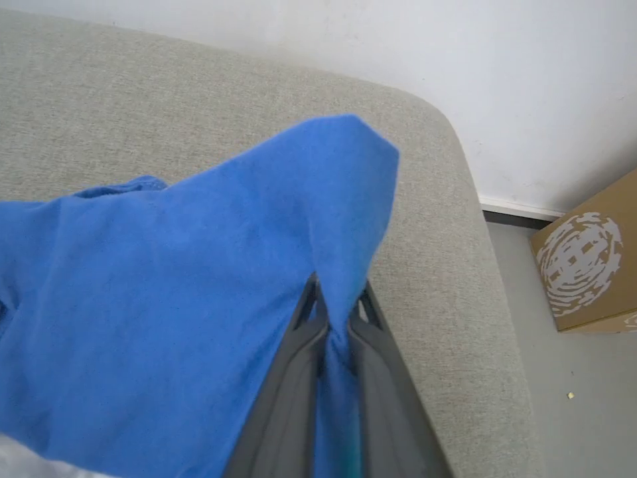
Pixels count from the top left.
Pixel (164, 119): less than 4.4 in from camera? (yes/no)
no
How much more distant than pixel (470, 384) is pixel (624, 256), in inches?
12.7 in
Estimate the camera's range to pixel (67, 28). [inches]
12.4 in
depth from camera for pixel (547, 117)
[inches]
20.8 in
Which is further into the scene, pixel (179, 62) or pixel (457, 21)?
pixel (457, 21)
